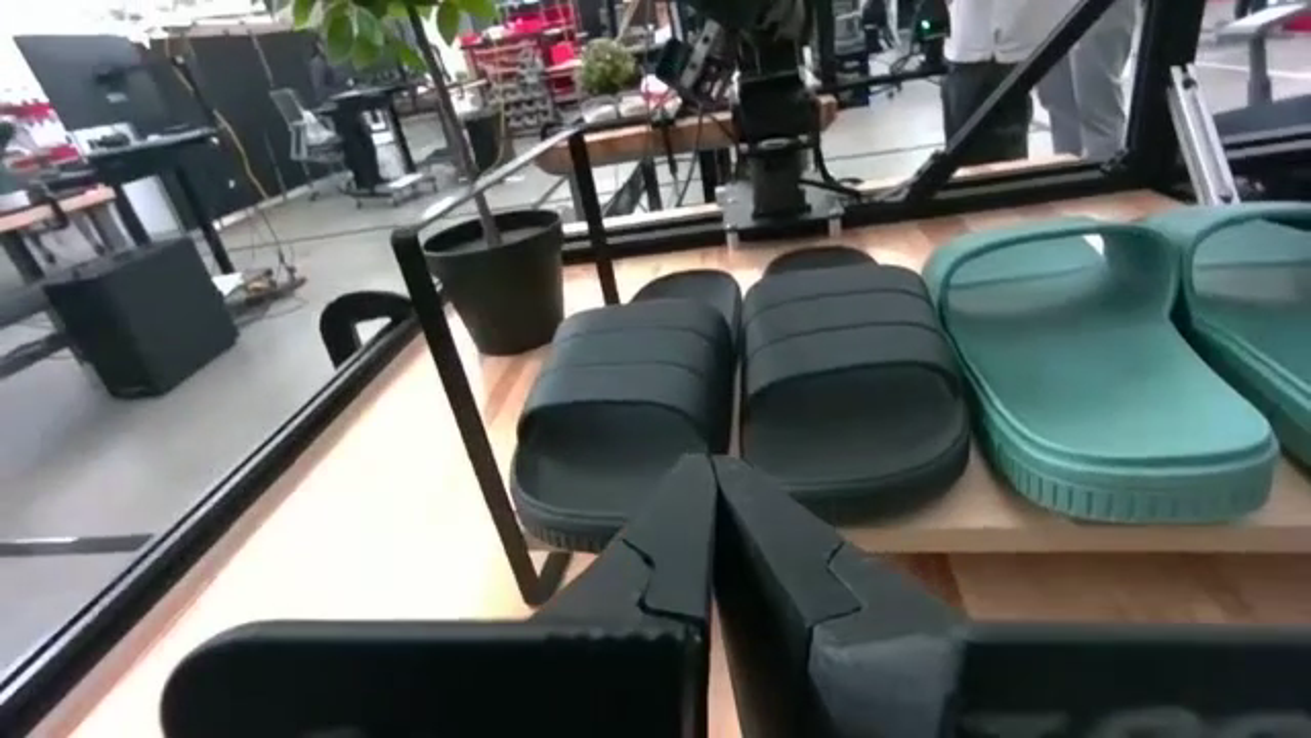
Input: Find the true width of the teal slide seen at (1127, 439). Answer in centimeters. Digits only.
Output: 9.8
